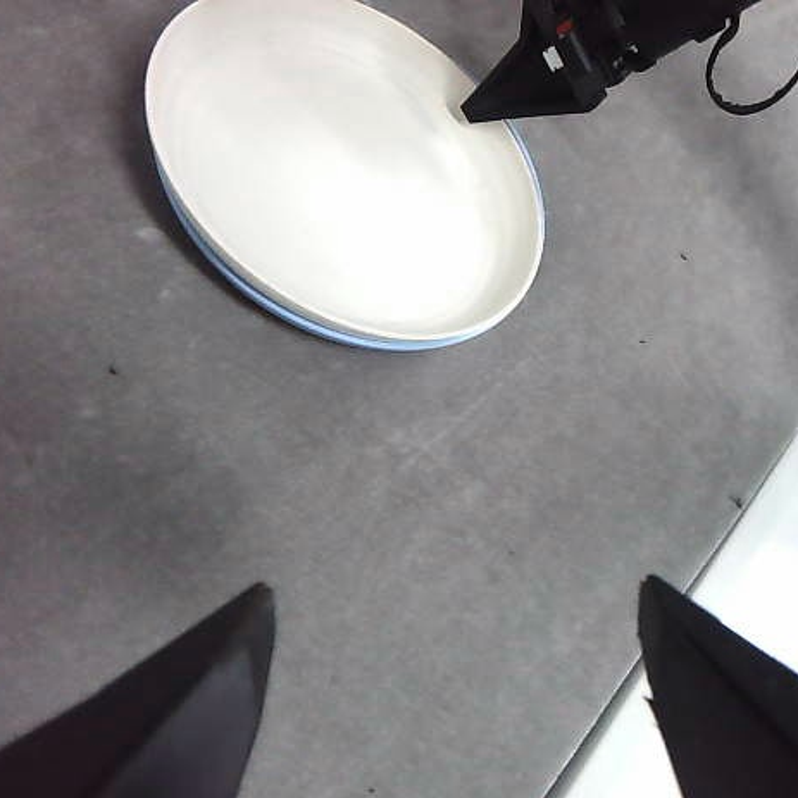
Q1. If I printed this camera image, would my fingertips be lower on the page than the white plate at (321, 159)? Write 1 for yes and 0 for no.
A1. 1.

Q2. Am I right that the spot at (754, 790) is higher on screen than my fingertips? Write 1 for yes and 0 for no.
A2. 0.

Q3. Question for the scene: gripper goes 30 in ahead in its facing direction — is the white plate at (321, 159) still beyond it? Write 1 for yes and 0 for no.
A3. 0

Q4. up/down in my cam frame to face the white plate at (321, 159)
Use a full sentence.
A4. In my own camera frame, to point at the white plate at (321, 159) I have to go up.

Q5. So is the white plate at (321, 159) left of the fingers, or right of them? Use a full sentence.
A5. Measured against the claw, the white plate at (321, 159) lies left.

